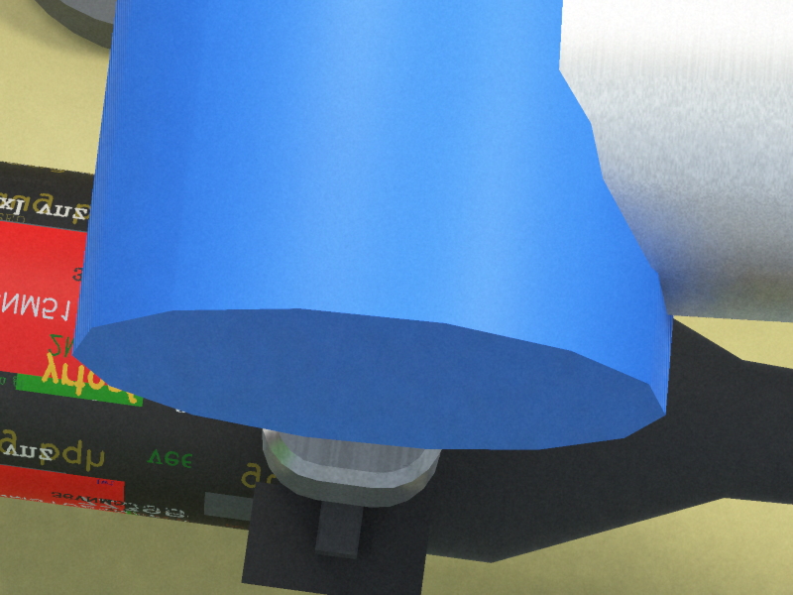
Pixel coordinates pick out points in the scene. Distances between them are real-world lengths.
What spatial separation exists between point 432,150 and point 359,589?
0.207 metres

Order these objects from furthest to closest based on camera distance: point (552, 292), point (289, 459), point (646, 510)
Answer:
1. point (646, 510)
2. point (289, 459)
3. point (552, 292)

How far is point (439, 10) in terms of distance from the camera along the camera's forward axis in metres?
0.464

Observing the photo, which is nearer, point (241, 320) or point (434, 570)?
point (241, 320)

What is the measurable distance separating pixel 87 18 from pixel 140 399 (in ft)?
0.704

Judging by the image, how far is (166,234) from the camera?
0.468m

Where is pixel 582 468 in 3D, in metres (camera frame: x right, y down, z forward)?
(0.041, 0.038, 0.697)

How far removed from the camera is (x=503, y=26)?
0.466 metres

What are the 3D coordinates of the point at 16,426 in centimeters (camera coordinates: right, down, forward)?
(-8.3, 2.8, 69.2)

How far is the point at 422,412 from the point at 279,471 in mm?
127

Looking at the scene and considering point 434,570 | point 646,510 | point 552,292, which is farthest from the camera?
point 434,570

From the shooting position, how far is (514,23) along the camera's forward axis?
46.7 cm

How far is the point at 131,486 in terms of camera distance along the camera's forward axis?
27.63 inches

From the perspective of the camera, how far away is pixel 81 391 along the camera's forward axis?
0.688 meters

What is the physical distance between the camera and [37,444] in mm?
695

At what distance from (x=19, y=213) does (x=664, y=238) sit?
25.4 cm

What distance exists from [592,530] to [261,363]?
9.38 inches

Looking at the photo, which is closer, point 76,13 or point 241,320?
point 241,320

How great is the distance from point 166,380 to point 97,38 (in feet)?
1.293

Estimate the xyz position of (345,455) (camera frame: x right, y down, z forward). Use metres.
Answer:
(-0.010, 0.031, 0.622)

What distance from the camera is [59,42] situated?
2.941ft

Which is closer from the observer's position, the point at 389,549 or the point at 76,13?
the point at 389,549

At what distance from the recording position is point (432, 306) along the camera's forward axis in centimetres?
45.3
